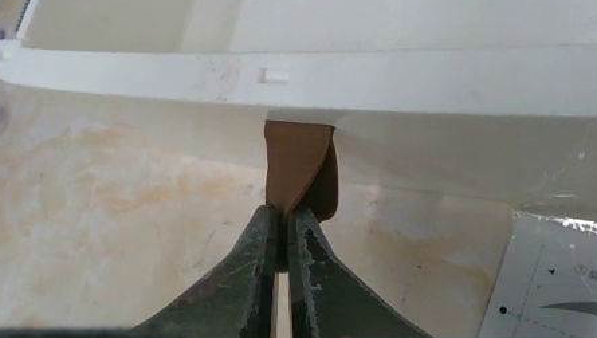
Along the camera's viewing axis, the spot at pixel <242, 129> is 16.3 cm out.
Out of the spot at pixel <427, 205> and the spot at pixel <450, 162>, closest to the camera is the spot at pixel <450, 162>.
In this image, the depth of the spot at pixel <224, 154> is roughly 21.8 cm.
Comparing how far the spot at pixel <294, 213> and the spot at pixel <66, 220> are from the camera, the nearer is the spot at pixel <294, 213>.
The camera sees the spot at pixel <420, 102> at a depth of 11.1 cm.
